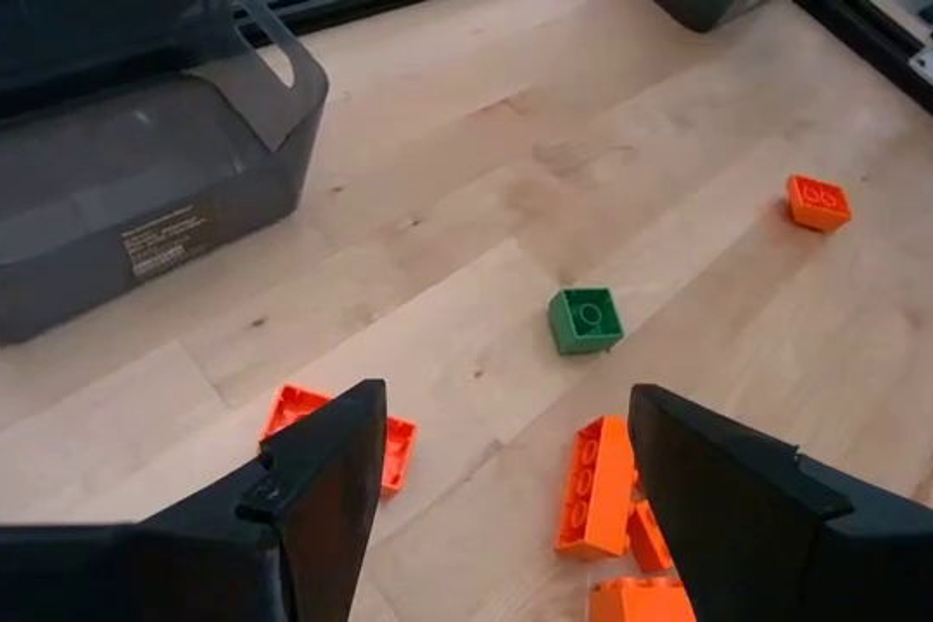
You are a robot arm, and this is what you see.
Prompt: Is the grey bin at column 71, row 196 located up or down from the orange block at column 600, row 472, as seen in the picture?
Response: up

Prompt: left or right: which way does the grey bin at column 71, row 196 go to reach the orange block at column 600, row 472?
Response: right

